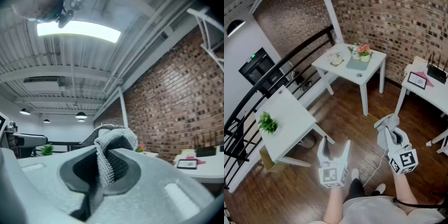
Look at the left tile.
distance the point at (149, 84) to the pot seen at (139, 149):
4.9 feet
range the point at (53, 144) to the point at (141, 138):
7.4 feet
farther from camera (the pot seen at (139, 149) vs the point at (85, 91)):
the point at (85, 91)
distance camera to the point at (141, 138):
5.7 feet
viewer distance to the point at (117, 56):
4.9 feet
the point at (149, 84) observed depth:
4.9 feet
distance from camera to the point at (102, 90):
8.2 feet
